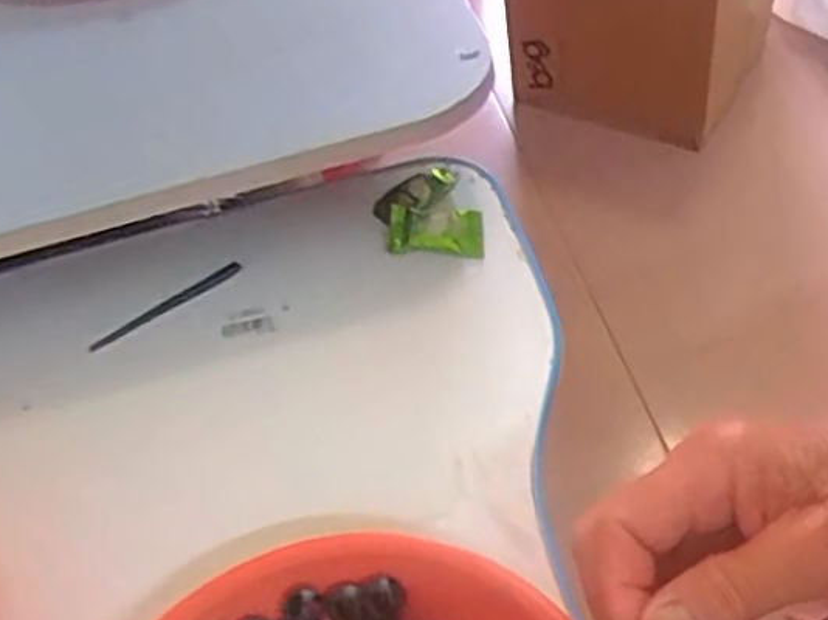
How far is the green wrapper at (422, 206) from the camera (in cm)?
47.5
